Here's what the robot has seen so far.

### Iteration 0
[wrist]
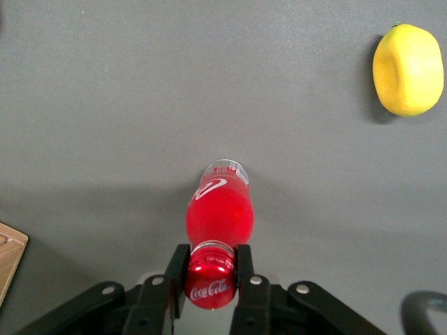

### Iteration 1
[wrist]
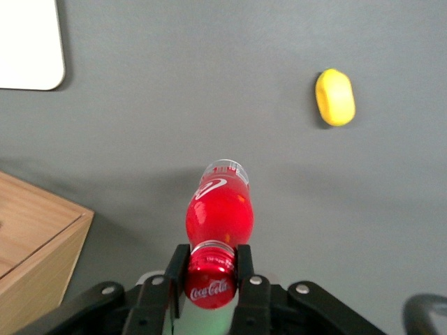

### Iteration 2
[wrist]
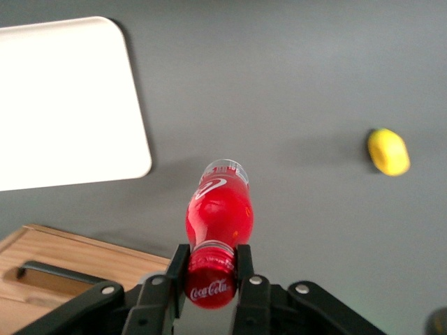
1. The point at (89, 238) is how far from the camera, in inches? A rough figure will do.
22
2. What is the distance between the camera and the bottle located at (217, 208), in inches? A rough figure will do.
7
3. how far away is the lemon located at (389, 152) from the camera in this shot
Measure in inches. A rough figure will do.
17
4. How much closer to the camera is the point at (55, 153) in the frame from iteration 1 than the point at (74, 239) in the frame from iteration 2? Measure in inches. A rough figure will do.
3
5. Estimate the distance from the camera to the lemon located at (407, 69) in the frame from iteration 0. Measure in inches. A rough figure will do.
9
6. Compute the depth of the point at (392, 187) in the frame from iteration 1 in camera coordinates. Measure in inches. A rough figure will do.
19
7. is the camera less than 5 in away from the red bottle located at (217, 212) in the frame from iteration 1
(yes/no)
No.
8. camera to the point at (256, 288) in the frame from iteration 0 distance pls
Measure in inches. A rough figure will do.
4
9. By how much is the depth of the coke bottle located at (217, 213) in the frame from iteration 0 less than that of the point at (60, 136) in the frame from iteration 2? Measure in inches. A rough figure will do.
12
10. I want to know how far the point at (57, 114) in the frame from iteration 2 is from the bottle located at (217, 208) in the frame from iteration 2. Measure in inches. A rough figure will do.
16
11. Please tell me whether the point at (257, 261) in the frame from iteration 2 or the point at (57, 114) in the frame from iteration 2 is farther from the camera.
point at (257, 261) in the frame from iteration 2
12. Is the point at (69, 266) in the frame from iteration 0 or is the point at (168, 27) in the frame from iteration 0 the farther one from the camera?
point at (69, 266) in the frame from iteration 0
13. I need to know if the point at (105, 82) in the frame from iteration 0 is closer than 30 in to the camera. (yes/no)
Yes.
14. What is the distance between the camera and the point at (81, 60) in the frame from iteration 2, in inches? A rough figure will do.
17
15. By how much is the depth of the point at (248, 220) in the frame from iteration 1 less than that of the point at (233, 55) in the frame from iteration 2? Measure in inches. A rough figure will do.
10
